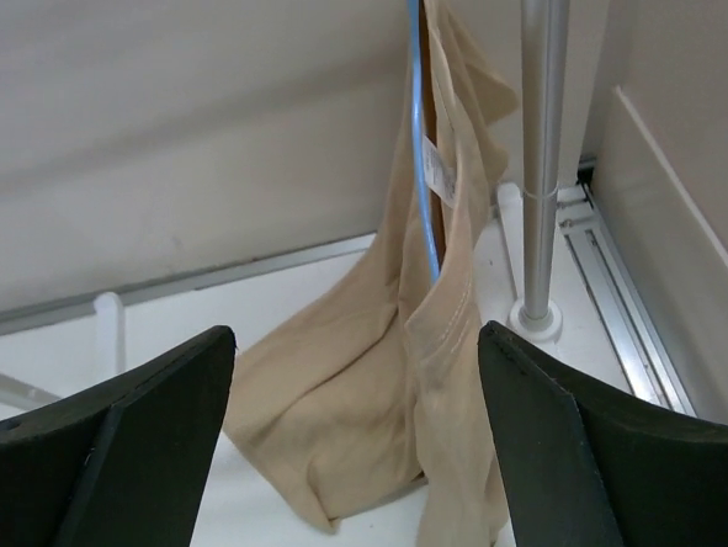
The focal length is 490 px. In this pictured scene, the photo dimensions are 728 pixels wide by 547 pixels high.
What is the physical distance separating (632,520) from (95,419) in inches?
3.18

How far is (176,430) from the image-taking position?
0.107 m

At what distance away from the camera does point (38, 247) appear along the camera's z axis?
2.047 ft

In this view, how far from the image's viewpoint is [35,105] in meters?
0.460

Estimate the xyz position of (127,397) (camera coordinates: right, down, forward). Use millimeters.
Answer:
(-44, 23, 90)

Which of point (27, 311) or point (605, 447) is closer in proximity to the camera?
point (605, 447)

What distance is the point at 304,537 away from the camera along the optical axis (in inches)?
19.54

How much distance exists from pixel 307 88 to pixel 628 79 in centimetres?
31.5

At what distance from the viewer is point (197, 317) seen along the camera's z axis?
658mm

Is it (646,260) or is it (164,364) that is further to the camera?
(646,260)

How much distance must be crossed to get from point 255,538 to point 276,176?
0.395 m

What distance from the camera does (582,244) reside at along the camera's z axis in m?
0.597

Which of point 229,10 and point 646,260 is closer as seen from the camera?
point 229,10

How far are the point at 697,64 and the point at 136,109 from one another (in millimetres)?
492

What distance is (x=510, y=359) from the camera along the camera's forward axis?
114 millimetres

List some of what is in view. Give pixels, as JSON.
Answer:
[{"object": "hanger", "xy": [418, 155]}]

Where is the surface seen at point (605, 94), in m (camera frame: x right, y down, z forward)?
(0.262, -0.194, 0.517)

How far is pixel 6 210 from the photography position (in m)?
0.564
